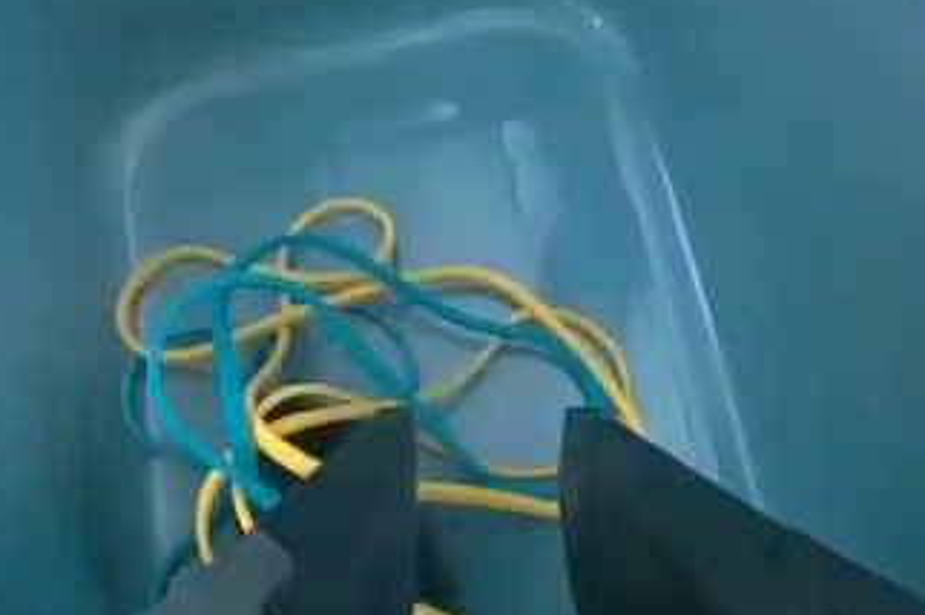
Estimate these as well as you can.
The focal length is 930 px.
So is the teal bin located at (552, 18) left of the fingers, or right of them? Right
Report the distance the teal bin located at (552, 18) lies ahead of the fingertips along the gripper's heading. Around 10.2 cm
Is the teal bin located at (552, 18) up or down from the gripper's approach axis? Up
